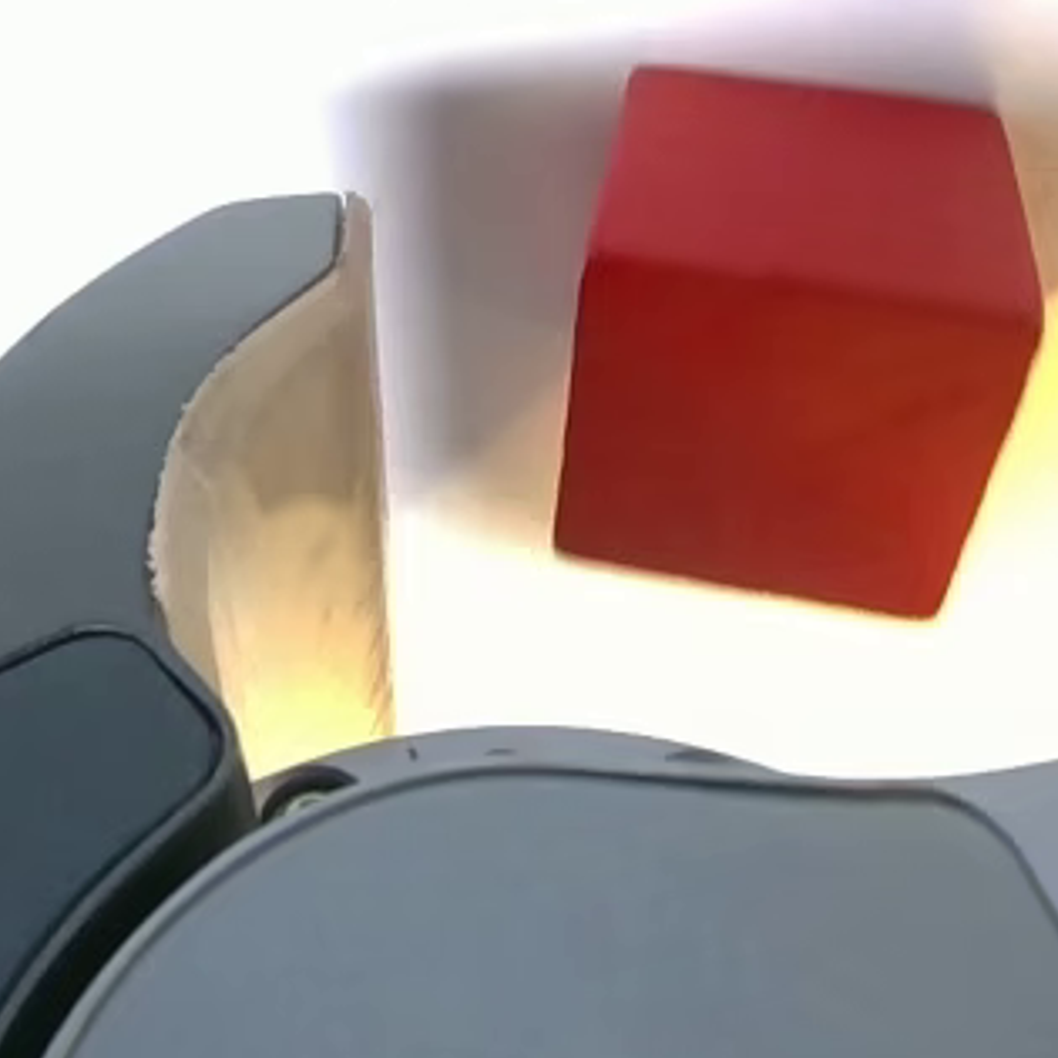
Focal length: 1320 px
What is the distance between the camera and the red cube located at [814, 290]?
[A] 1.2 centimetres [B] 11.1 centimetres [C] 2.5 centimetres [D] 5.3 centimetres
[B]
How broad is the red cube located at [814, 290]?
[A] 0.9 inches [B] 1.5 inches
[B]
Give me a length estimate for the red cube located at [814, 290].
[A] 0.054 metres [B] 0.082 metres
[A]
